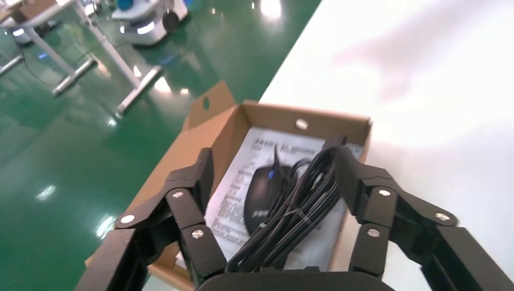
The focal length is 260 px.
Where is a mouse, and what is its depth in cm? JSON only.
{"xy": [268, 177], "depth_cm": 32.3}
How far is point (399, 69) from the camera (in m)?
0.392
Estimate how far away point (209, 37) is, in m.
2.303
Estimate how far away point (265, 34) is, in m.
2.125
